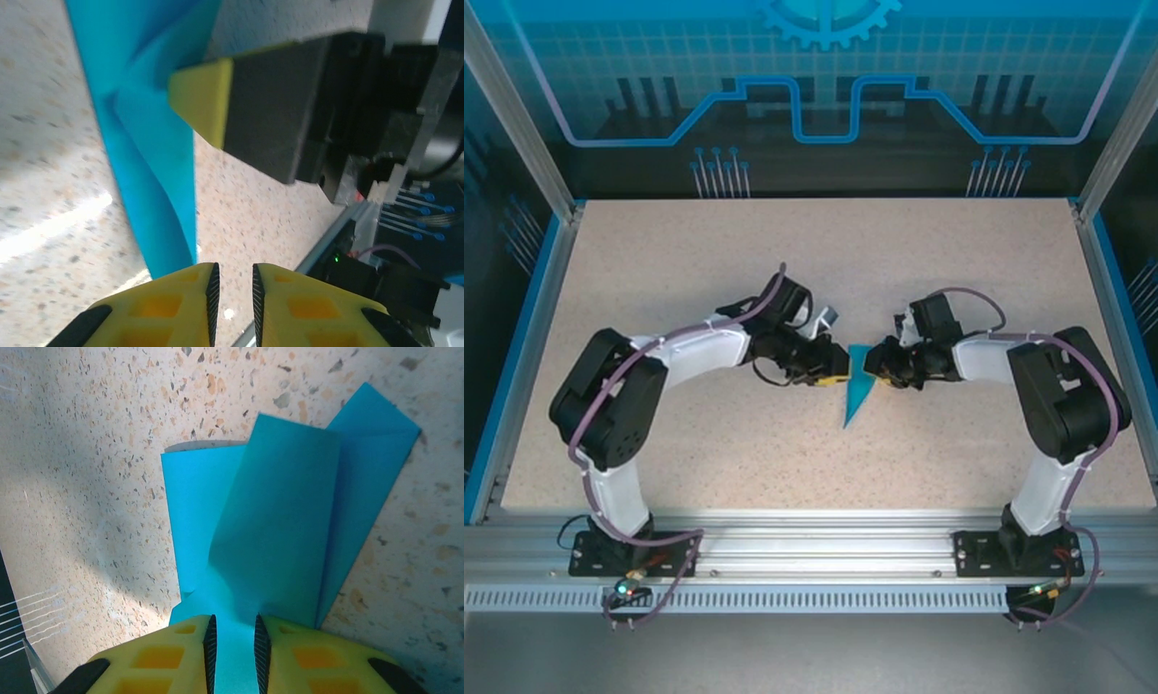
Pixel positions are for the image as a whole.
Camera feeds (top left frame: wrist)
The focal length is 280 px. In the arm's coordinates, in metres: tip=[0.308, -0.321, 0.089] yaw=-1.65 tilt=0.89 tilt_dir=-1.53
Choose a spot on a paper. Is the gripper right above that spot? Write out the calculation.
Paper: at (148, 166)
Going straight down, the gripper lands at: (116, 205)
Offset right in the picture ≈ 0.019 m
Offset up in the picture ≈ 0.018 m
Picture right, in the arm's axes = (cos(yaw), sin(yaw)) = (cos(-1.65), sin(-1.65)) = (-0.079, -0.997)
Picture up, in the arm's axes = (-sin(yaw), cos(yaw)) = (0.997, -0.079)
Move = offset right * picture right + offset up * picture up = 0.019 * (-0.079, -0.997) + 0.018 * (0.997, -0.079) = (0.016, -0.020) m
Goal = tip + move = (0.308, -0.321) + (0.016, -0.020) = (0.324, -0.341) m
Length of the move = sqrt(0.016^2 + (-0.020)^2) = 0.026 m
Lined up (within 0.02 m)? 0.026 >= 0.02, so no
